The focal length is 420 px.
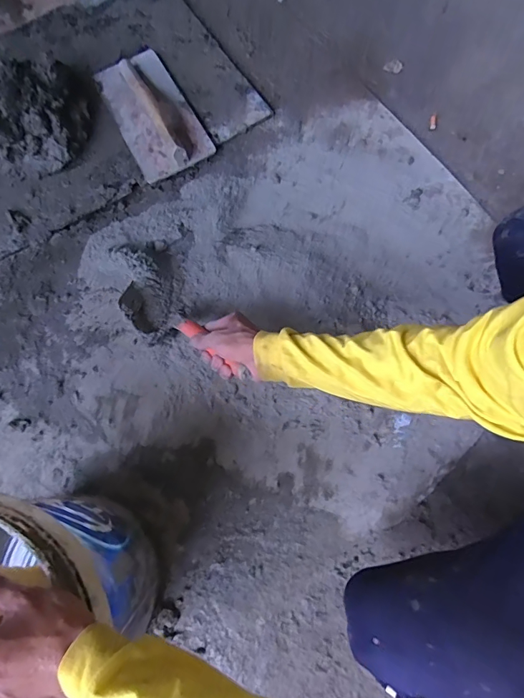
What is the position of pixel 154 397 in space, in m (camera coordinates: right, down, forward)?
(-0.181, 0.082, 0.705)

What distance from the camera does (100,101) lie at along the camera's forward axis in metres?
0.86

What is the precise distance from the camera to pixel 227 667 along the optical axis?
23.89 inches

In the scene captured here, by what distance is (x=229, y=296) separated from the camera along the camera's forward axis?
2.285 ft

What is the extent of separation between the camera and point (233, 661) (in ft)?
2.00

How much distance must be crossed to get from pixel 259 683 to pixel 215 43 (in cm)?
118.5

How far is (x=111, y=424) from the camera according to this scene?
2.312 feet

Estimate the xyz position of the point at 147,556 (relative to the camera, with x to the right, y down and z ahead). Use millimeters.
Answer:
(-163, 295, 593)

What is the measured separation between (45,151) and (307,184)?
50.9 centimetres

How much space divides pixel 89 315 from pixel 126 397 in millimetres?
171

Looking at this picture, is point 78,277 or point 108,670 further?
point 78,277

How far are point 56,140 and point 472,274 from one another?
2.674 feet

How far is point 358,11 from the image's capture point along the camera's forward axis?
894 mm

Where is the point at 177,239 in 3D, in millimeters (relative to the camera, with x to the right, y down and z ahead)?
(-154, -201, 760)

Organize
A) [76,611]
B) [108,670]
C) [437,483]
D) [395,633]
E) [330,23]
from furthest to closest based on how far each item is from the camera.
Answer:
1. [330,23]
2. [437,483]
3. [395,633]
4. [76,611]
5. [108,670]

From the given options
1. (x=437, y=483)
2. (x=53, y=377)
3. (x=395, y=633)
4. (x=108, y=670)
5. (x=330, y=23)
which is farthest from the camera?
(x=330, y=23)

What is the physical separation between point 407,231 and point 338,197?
145 millimetres

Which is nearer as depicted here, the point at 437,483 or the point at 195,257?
the point at 437,483

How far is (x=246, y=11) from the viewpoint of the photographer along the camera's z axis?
916 millimetres

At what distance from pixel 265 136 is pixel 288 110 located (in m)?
0.08

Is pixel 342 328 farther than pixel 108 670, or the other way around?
pixel 342 328

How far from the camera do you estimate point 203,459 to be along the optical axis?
2.244 ft

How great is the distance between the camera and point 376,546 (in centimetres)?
63.9
